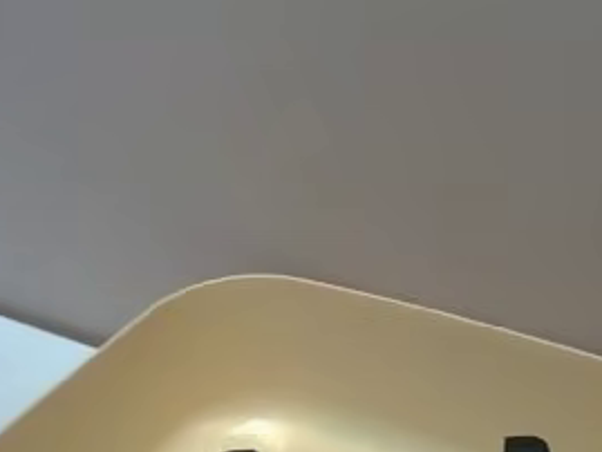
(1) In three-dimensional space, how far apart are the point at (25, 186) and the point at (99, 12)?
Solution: 4.6 in.
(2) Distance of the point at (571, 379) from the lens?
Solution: 13.5 in.
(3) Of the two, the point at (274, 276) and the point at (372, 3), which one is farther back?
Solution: The point at (274, 276).
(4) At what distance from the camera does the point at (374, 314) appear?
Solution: 14.9 in.
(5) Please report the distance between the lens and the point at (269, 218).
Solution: 15.7 in.
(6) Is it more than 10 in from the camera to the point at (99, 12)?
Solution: Yes.
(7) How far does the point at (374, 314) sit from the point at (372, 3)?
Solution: 5.1 in.
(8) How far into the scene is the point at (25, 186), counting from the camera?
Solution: 18.3 in.
